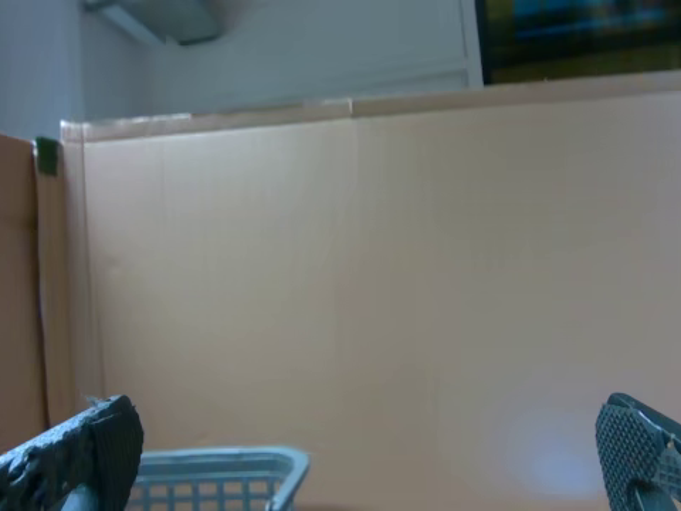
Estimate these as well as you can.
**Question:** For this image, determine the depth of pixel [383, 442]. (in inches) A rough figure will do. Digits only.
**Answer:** 30

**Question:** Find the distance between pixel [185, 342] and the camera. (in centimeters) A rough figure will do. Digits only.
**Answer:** 82

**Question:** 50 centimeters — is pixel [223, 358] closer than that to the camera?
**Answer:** No.

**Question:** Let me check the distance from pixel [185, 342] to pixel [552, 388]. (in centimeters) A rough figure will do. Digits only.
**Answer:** 62

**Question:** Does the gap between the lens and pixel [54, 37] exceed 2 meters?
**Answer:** Yes.

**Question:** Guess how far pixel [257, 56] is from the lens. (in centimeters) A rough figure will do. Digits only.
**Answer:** 283

